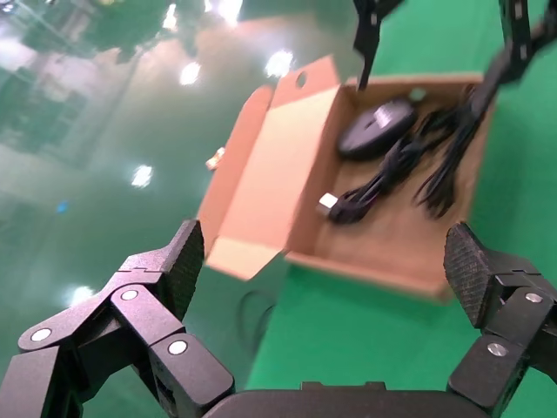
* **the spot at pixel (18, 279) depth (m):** 2.3
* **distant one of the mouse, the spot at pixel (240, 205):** spot at pixel (240, 205)
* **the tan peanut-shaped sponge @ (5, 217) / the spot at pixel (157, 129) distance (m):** No tan peanut-shaped sponge visible.
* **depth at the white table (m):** Not found.
